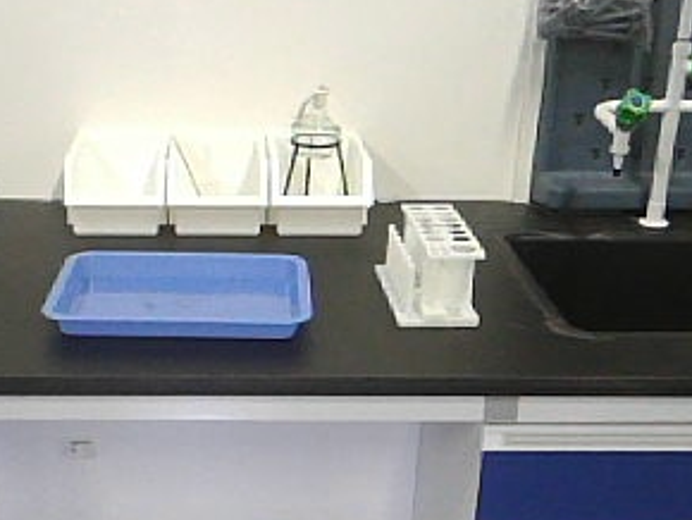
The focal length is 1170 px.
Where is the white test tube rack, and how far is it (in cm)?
(428, 275), 146.1 cm
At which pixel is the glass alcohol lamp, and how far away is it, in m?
(316, 134), 1.888 m
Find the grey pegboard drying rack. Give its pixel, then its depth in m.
(597, 144), 1.888 m
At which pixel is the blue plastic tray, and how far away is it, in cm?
(196, 287), 160.0 cm
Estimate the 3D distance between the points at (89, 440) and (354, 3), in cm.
80.4
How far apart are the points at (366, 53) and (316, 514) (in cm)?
74.3
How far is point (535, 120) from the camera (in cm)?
191.7
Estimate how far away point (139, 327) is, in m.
1.43
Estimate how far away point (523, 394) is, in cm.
133.4
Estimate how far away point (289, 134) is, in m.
1.93
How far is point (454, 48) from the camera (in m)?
1.88
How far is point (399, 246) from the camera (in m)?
1.56
